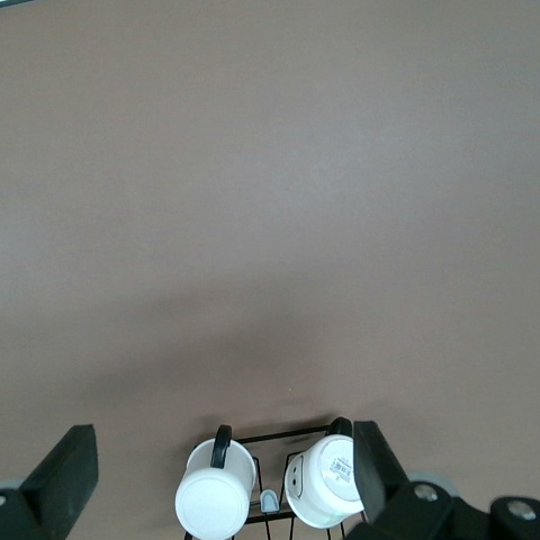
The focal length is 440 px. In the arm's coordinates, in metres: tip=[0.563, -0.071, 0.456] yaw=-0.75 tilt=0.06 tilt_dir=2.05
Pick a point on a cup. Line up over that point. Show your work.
Cup: at (218, 480)
Spot straight below the gripper: (261, 282)
Offset right in the image ≈ -0.048 m
Offset up in the image ≈ -0.211 m
Image right, in the arm's axes = (cos(yaw), sin(yaw)) = (cos(-0.75), sin(-0.75)) = (0.732, -0.682)
Image up, in the arm's axes = (-sin(yaw), cos(yaw)) = (0.682, 0.732)
Move = offset right × image right + offset up × image up = -0.048 × (0.732, -0.682) + (-0.211) × (0.682, 0.732) = (-0.179, -0.122) m
New position = tip + move = (0.563, -0.071) + (-0.179, -0.122) = (0.384, -0.193) m
Length of the move = √((-0.179)² + (-0.122)²) = 0.217 m
Lined up before moving (within 0.02 m)? 0.217 ≥ 0.02, so no
